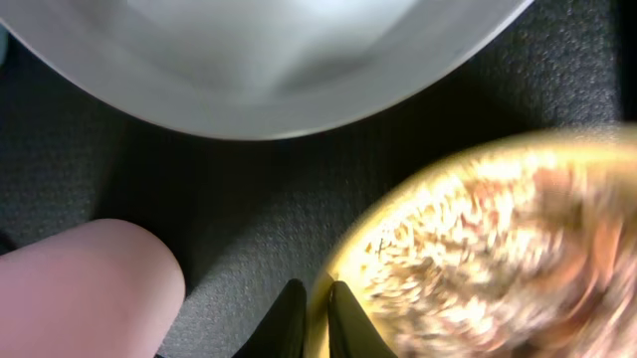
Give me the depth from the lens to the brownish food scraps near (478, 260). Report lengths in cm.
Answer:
10.4 centimetres.
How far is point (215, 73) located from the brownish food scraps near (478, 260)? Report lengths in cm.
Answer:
10.8 centimetres.
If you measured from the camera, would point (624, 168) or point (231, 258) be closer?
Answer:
Point (624, 168).
